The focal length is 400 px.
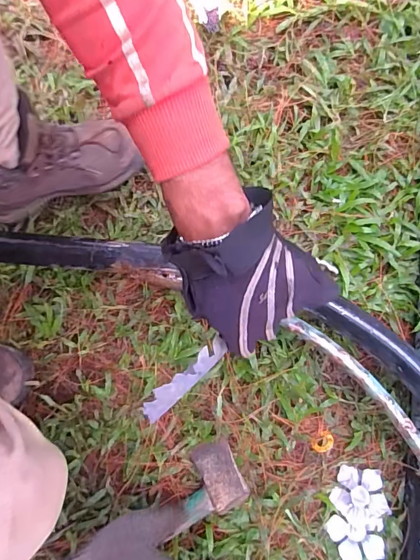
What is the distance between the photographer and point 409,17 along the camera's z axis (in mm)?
706

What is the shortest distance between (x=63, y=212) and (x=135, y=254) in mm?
235

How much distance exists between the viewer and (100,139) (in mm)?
602

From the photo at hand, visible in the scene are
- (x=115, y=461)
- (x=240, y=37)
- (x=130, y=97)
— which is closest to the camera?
(x=130, y=97)

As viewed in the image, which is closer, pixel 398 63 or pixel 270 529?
pixel 270 529

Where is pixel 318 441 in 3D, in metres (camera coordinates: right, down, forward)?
(0.159, 0.233, 0.557)

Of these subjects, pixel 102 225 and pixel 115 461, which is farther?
pixel 102 225

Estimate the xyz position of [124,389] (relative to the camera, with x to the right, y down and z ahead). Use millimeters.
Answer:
(-124, 168, 626)

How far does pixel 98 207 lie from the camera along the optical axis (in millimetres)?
711

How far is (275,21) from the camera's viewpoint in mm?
762

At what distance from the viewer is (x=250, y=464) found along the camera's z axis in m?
0.560

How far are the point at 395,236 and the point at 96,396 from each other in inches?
20.78

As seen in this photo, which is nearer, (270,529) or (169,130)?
(169,130)

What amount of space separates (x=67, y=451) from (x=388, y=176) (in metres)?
0.662

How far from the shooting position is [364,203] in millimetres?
628

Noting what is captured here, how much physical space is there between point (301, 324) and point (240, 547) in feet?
1.016

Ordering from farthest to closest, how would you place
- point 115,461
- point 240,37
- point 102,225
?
point 240,37 > point 102,225 > point 115,461

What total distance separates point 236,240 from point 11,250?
0.422 meters

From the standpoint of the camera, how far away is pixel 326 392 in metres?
0.571

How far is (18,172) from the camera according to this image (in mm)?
571

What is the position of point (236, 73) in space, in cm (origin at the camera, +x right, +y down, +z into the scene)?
(5.6, -38.3, 74.7)

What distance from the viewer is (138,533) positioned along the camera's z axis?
1.276 ft

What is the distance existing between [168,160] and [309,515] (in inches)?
20.19
